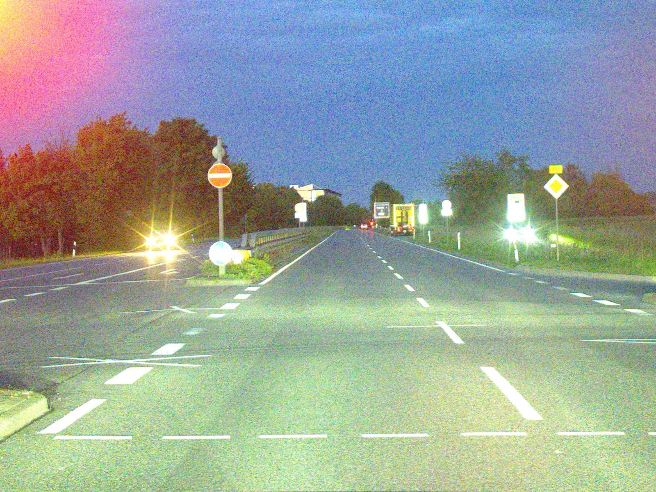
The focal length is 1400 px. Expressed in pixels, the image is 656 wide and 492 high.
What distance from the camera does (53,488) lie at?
26.8 feet

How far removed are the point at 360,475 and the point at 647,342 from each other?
10505mm

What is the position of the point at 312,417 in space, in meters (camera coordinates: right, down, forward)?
(-0.12, 1.35, 11.15)

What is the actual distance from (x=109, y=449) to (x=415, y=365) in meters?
6.16

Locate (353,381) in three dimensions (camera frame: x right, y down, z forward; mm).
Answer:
(246, 1305, 13657)

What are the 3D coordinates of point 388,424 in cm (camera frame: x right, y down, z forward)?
(46, 134, 1060)

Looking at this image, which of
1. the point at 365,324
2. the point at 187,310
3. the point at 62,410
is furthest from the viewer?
the point at 187,310

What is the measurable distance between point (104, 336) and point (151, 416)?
27.3ft

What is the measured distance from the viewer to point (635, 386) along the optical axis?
13.3 m

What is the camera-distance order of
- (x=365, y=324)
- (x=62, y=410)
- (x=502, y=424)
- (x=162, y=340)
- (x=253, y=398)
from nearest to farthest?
(x=502, y=424)
(x=62, y=410)
(x=253, y=398)
(x=162, y=340)
(x=365, y=324)

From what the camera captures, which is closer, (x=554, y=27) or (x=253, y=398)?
(x=253, y=398)

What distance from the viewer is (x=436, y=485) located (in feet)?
26.9

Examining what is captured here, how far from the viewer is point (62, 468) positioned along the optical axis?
879 centimetres

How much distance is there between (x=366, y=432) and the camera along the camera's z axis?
10.3 metres

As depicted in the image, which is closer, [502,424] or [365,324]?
[502,424]

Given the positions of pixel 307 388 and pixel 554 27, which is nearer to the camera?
pixel 307 388

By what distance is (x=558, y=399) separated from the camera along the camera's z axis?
12.3m

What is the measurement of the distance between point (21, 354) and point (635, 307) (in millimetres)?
13111

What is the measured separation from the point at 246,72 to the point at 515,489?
2784 cm

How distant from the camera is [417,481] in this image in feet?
27.1

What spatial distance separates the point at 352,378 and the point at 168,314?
33.4 feet

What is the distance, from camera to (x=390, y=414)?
443 inches

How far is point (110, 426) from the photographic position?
10598 mm
